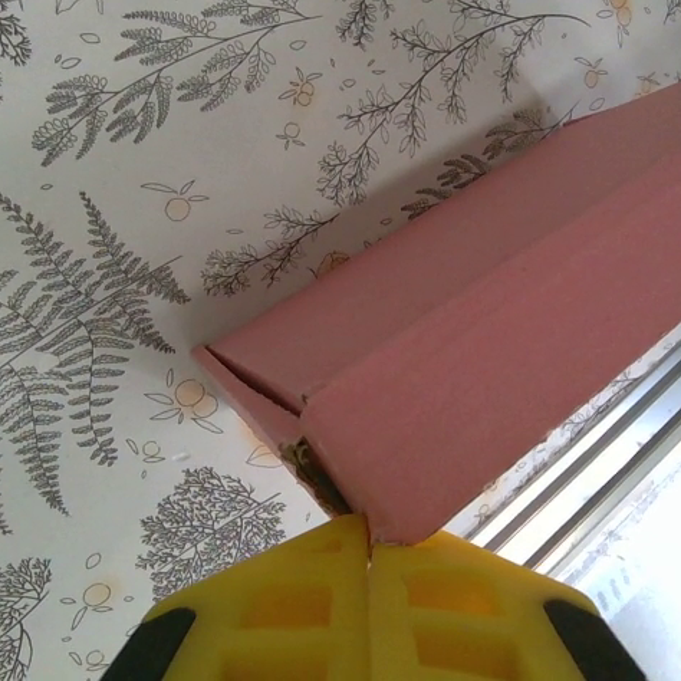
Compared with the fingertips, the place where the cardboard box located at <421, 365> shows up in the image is higher.
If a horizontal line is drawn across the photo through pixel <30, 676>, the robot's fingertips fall above it.
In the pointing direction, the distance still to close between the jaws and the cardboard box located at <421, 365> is 1.6cm.
